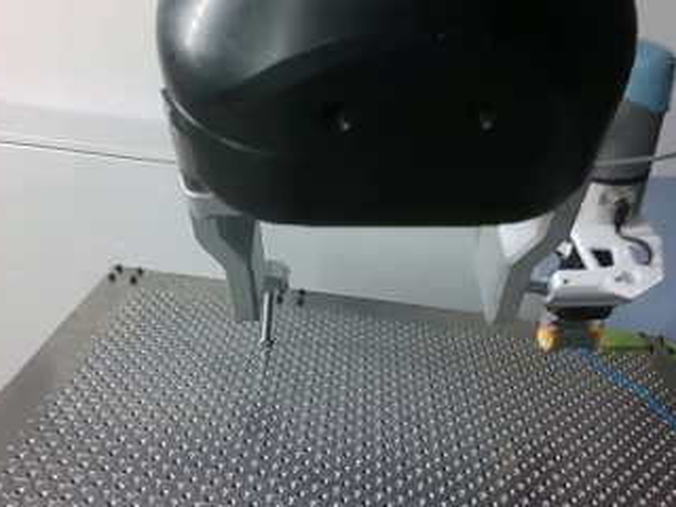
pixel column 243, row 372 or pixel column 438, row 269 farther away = pixel column 438, row 269
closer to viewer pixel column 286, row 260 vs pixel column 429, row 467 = pixel column 429, row 467
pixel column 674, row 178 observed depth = 132.2 centimetres
